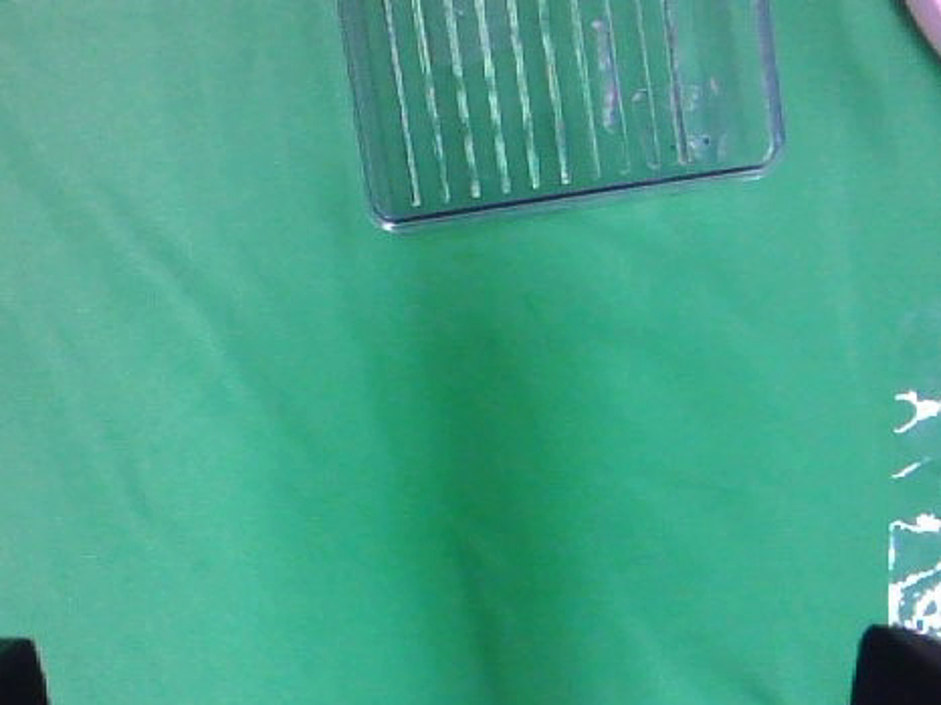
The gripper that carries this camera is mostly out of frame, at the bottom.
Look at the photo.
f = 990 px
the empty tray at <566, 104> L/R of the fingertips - Right.
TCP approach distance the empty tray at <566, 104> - 28 cm.
